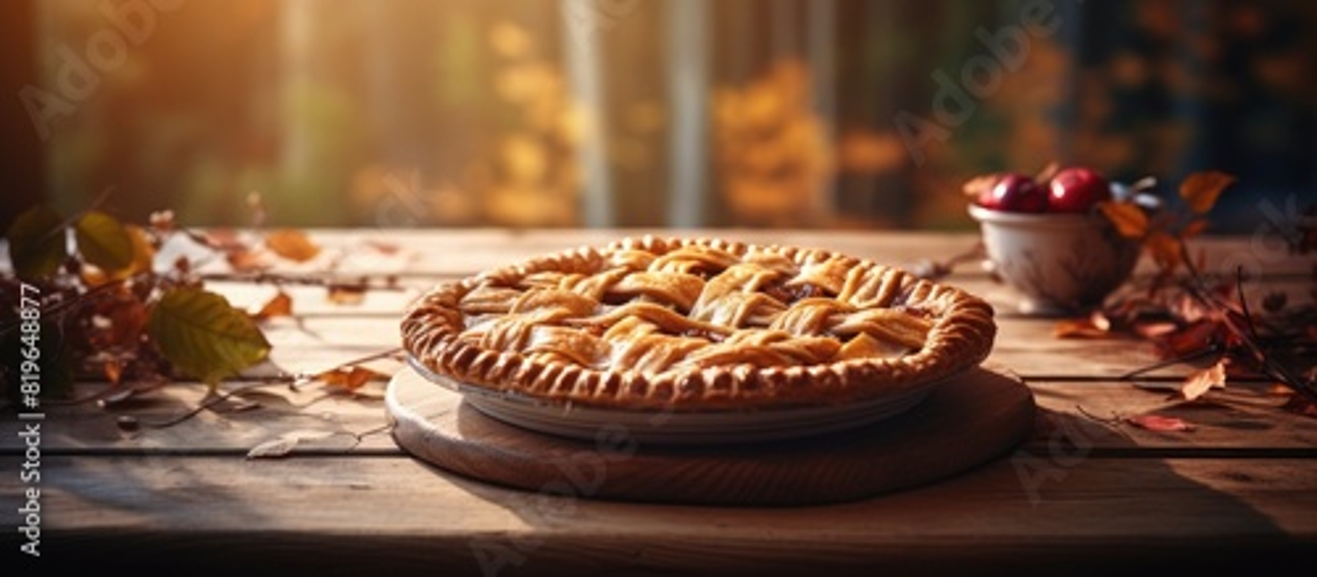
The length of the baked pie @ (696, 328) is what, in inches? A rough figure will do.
~11 inches

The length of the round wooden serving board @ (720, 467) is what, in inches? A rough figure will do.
~11 inches

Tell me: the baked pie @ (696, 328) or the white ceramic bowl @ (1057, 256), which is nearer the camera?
the baked pie

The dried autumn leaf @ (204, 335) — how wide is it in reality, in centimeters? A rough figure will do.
~4 centimeters

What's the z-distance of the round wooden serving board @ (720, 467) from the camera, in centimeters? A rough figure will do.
~95 centimeters

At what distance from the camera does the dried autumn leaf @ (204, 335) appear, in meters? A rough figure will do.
~1.10 meters

